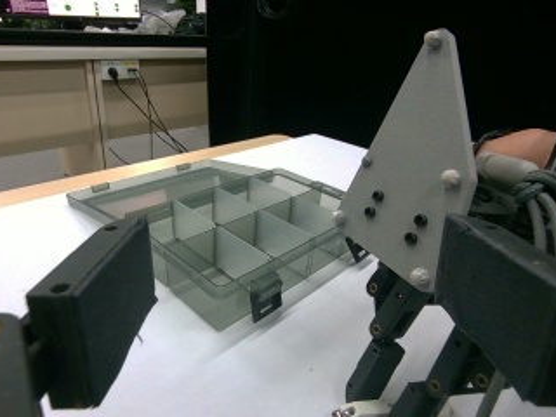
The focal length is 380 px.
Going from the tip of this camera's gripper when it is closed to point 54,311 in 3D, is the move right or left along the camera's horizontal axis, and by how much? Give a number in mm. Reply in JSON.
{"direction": "left", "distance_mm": 41}

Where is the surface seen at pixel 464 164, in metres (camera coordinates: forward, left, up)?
(0.128, -0.062, 0.015)

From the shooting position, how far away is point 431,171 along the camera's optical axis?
0.137 metres

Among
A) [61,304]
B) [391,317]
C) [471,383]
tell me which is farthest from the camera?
[391,317]

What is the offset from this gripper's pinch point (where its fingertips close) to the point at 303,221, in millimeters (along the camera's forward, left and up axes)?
(259, -18, -5)

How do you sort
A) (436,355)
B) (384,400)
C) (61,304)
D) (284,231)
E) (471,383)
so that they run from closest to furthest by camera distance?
(61,304)
(471,383)
(384,400)
(436,355)
(284,231)

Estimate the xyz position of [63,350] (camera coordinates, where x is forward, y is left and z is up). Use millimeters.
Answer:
(59, 35, -23)

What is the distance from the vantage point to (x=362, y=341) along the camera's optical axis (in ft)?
0.872

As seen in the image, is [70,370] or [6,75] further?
[6,75]

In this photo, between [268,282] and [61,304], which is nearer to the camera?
[61,304]

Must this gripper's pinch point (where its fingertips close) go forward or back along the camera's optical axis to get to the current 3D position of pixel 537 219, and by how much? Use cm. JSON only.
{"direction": "forward", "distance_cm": 2.0}

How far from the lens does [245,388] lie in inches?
8.71

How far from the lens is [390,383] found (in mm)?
235

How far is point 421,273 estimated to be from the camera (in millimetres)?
138

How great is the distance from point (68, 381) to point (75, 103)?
3.784ft

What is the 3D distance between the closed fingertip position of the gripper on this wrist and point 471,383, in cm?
11.6

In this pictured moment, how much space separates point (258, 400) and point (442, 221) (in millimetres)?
150

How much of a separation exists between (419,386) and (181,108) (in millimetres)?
1253

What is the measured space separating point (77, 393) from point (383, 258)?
0.121m

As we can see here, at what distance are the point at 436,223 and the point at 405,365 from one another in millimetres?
152

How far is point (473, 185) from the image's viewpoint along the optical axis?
4.99 inches

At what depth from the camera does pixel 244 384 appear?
0.734 feet

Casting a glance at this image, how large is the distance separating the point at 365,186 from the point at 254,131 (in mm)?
1072

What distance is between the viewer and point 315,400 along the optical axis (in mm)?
219

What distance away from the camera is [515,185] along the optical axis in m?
0.136

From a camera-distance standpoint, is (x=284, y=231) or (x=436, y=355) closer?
(x=436, y=355)

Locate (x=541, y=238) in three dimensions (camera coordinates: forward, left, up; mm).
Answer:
(135, -93, -11)
